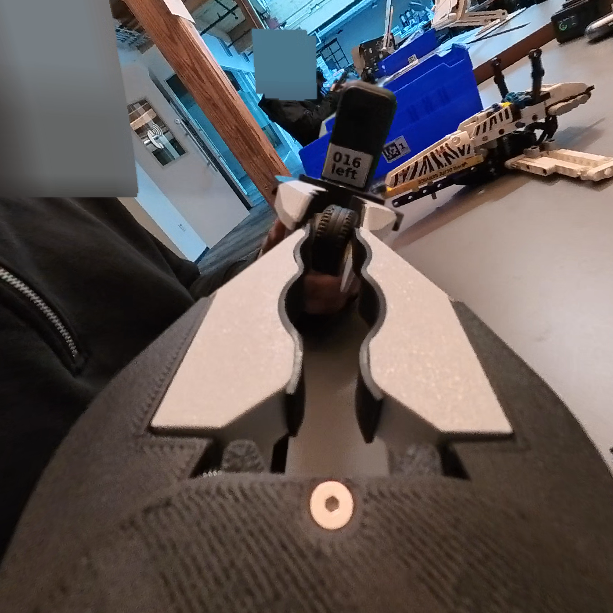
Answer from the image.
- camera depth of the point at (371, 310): 0.104 m
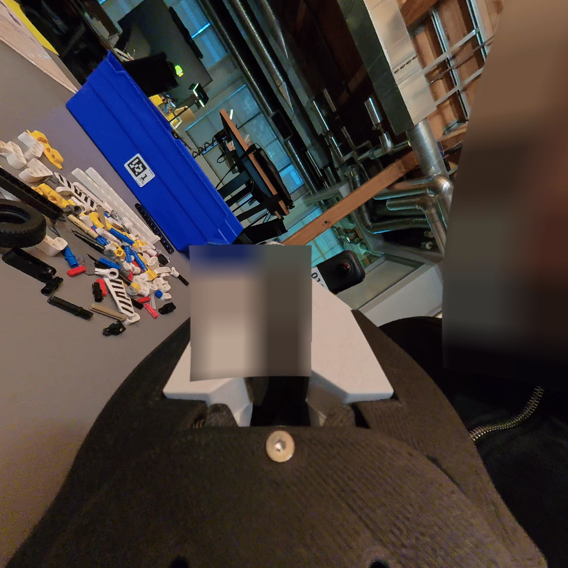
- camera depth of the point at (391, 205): 3.102 m
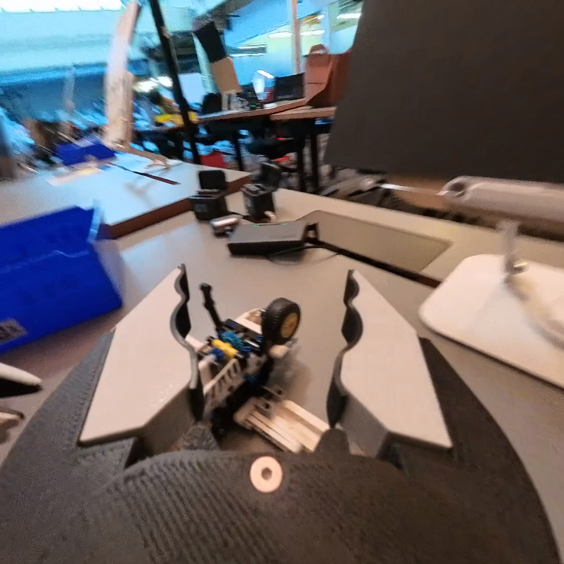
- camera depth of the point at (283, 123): 2.277 m
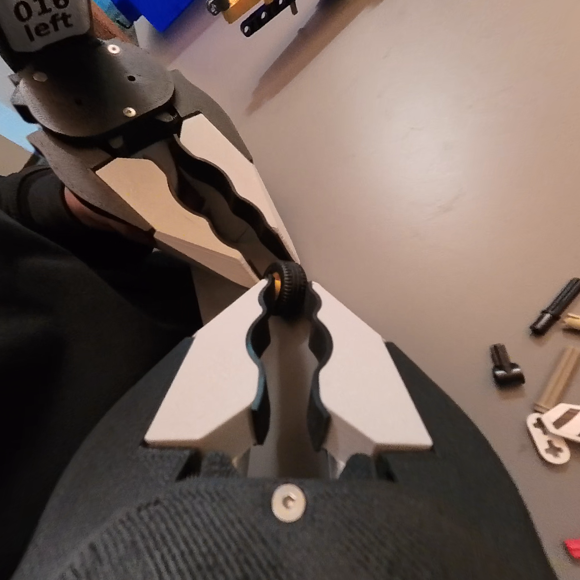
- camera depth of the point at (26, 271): 0.177 m
